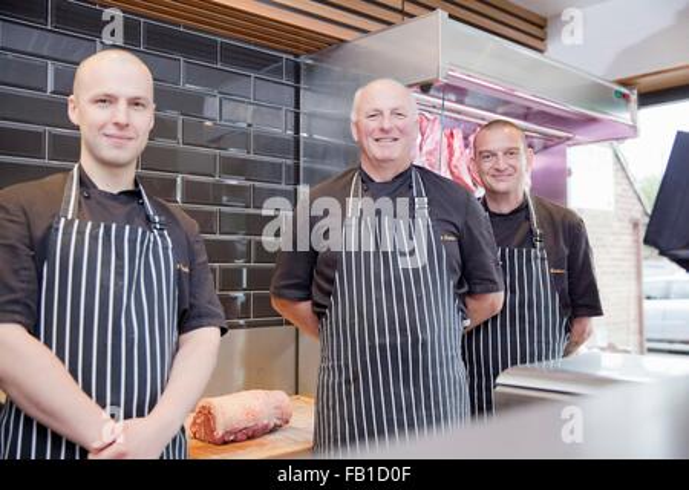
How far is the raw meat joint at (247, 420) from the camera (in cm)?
196.2
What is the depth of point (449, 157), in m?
2.709
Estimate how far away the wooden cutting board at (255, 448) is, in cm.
193.2
